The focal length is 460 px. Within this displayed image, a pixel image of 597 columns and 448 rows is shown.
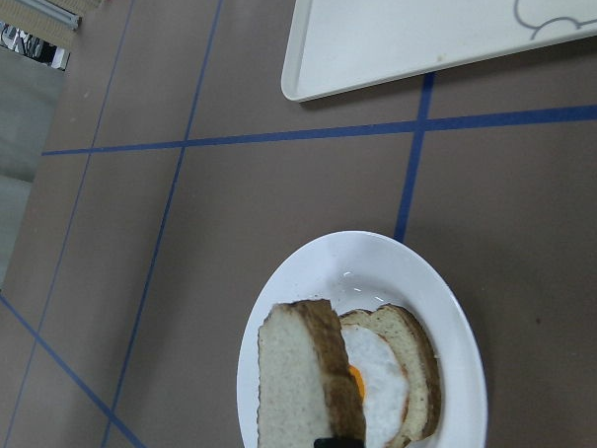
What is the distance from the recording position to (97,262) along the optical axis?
30.89 inches

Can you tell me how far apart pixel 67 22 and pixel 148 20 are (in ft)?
1.39

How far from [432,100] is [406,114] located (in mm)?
26

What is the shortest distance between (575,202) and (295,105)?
0.31 m

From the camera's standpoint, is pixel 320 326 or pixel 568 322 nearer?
pixel 320 326

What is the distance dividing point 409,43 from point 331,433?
0.35 meters

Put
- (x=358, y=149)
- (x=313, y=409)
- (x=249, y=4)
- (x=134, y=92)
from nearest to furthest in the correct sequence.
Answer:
(x=313, y=409)
(x=358, y=149)
(x=249, y=4)
(x=134, y=92)

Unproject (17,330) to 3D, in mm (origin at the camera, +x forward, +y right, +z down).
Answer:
(1008, -622, 235)

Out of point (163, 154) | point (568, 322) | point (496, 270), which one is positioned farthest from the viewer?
point (163, 154)

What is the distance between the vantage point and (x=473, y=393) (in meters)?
0.27

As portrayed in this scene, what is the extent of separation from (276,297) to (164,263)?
0.898 ft

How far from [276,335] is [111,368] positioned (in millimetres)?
545

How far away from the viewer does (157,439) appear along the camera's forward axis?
53.1 cm

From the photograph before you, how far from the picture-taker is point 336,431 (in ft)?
0.50

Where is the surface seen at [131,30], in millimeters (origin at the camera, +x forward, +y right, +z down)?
(971, -358, -417)

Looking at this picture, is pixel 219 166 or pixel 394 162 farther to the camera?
pixel 219 166

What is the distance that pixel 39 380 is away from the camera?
83.3 centimetres

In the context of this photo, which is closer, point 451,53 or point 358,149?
point 451,53

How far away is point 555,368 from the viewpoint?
10.48 inches

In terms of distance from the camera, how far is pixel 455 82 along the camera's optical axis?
36.3cm

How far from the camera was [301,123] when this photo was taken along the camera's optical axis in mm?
487

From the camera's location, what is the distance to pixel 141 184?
73.8cm

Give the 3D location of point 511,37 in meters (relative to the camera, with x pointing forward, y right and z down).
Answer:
(0.330, 0.156, -0.137)
